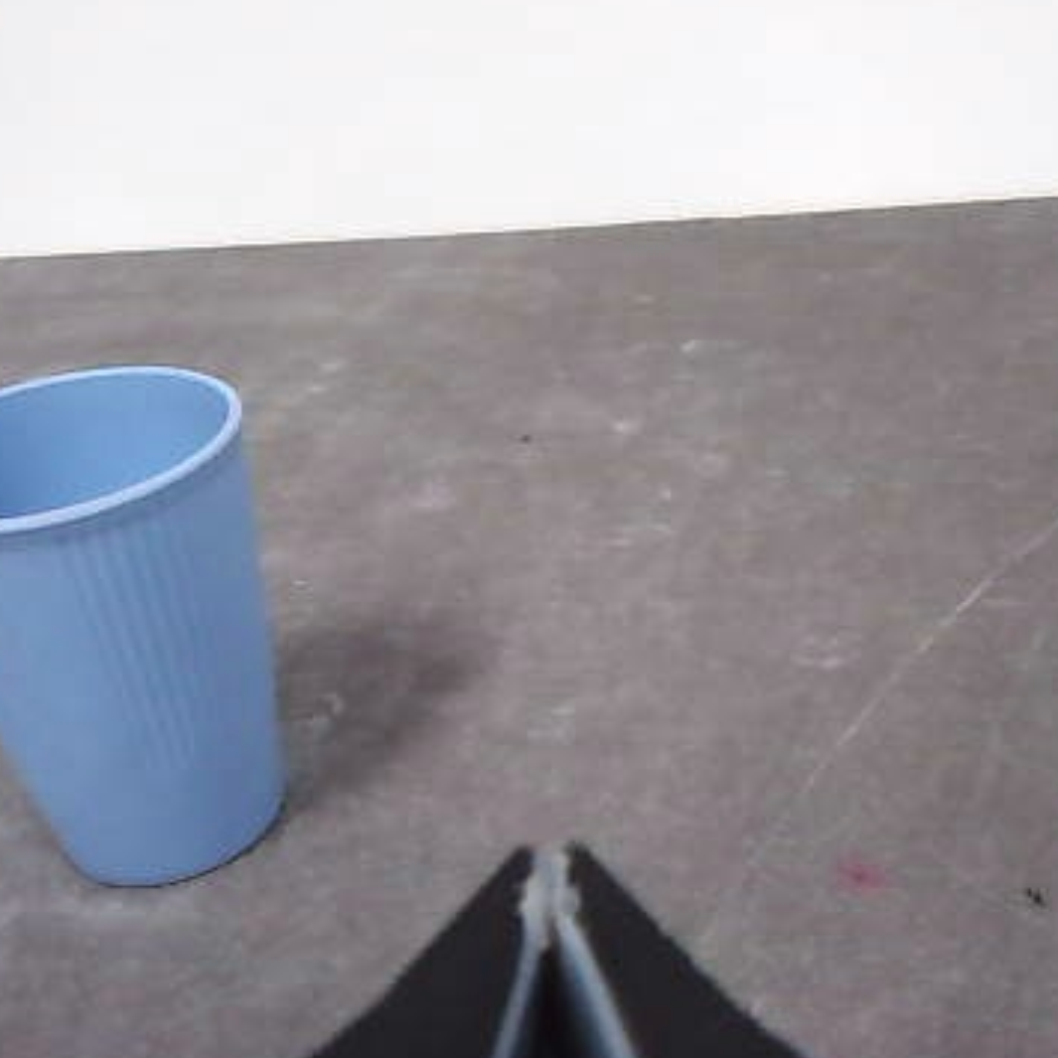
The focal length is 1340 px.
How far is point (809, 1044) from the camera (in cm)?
26.4
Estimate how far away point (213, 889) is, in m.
0.322
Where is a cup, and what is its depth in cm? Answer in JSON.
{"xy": [67, 523], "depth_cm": 25.2}
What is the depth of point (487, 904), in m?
0.114
